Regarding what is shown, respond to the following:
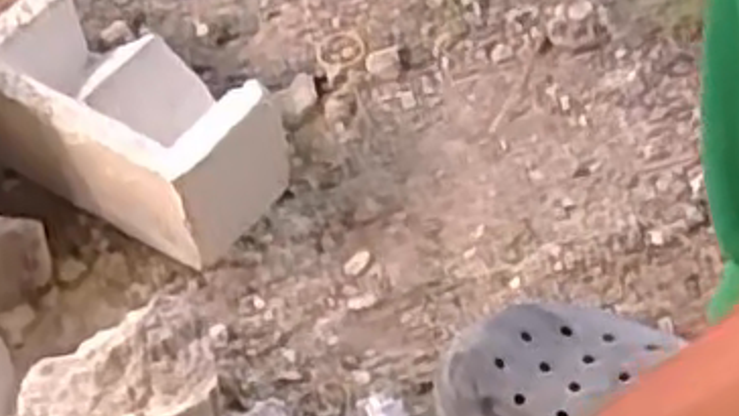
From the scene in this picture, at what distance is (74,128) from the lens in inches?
30.09

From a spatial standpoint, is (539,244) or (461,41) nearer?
(539,244)

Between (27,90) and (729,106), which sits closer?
(729,106)

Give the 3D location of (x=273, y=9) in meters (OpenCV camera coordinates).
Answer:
(-0.075, -0.157, 0.943)

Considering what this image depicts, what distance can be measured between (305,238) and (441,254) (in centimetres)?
9.7

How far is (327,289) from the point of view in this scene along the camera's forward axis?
79.6cm

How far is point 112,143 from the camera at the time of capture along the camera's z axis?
29.71 inches

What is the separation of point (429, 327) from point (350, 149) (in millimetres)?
160

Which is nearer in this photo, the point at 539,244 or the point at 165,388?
the point at 165,388

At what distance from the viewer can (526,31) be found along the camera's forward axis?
89.4cm

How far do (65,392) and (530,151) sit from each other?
35.9cm

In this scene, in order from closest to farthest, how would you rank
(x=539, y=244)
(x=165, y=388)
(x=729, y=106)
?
(x=729, y=106), (x=165, y=388), (x=539, y=244)

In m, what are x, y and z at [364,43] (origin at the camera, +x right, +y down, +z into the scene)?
(-0.003, -0.125, 0.901)

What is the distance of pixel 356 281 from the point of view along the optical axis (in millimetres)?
795

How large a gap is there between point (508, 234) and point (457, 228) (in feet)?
0.118

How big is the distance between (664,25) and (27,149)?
47.1 cm

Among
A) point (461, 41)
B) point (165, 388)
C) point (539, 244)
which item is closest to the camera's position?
point (165, 388)

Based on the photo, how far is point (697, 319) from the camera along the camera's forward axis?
28.56 inches

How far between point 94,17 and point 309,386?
37.5cm

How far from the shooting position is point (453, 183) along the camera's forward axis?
0.826m

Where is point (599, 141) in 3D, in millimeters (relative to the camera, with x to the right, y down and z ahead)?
(167, -49, 832)

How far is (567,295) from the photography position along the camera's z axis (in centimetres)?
75.5

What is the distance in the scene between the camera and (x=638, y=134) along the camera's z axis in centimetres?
83.0
